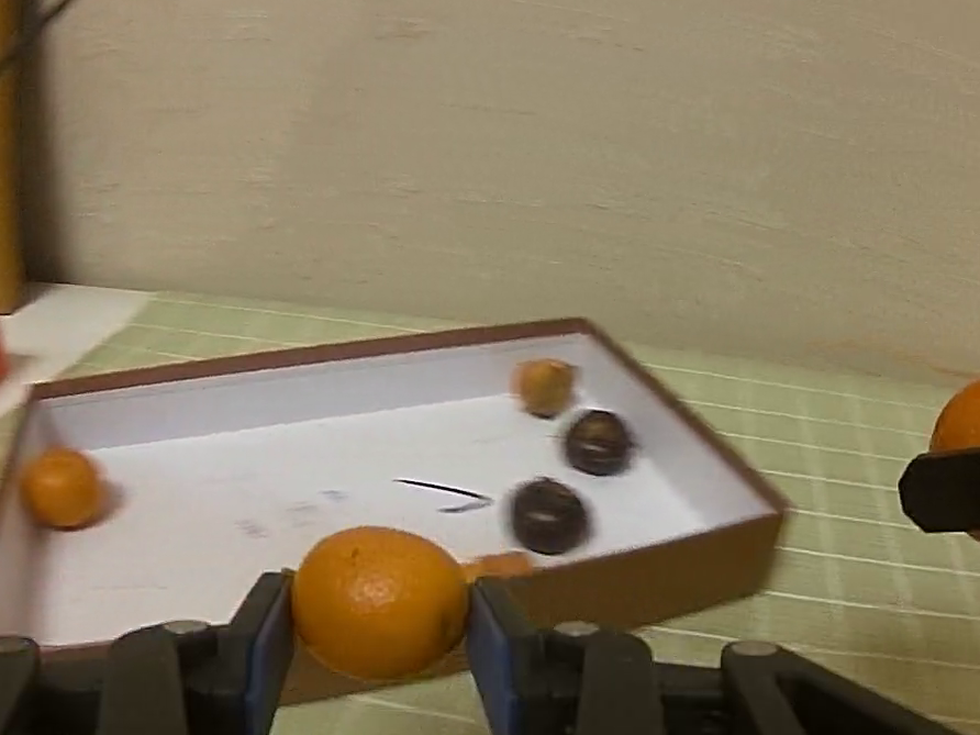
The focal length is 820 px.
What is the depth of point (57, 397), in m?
0.432
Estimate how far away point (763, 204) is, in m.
0.506
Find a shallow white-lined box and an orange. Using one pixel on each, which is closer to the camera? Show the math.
Shallow white-lined box: pixel (186, 430), depth ≈ 45.6 cm
Orange: pixel (380, 600), depth ≈ 14.0 cm
Comparison: 14.0 < 45.6
Closer: orange
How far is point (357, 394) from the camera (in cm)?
47.3
